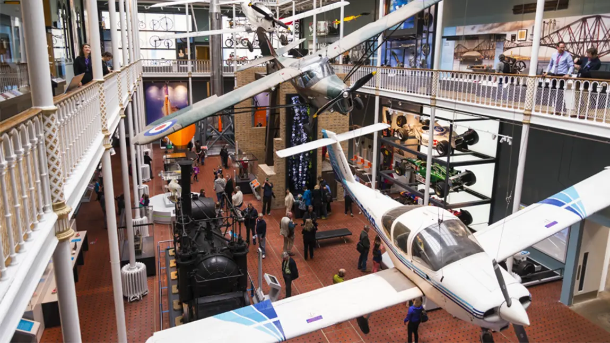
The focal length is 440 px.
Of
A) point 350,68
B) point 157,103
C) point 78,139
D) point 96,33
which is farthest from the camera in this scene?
point 157,103

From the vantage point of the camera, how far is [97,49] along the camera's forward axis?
7703mm

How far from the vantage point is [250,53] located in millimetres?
39812

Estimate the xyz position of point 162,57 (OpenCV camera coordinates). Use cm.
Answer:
(-1187, -948, 3697)

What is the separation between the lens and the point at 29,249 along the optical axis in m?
3.52

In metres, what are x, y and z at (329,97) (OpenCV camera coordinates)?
(0.60, -1.84, 11.01)

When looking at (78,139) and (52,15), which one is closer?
(78,139)

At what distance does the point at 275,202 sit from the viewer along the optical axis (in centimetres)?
1969

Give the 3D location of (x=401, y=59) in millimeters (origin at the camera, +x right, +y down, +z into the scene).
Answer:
(5622, -6520, 25906)

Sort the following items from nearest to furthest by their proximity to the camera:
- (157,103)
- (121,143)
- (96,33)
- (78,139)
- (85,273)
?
(78,139) → (96,33) → (121,143) → (85,273) → (157,103)

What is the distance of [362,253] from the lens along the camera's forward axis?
13.6m

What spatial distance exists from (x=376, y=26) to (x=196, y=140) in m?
21.1

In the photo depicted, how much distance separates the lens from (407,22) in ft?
78.8

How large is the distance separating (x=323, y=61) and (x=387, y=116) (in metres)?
10.6

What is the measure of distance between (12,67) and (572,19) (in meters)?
16.5

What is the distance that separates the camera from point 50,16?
416 inches

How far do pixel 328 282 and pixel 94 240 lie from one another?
8.49 metres

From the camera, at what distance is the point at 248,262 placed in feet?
47.0

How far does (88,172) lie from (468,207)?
45.2 ft

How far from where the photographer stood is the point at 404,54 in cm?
2555

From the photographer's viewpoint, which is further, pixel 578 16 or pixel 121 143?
pixel 578 16

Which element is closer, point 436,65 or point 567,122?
point 567,122

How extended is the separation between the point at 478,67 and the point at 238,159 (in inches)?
483
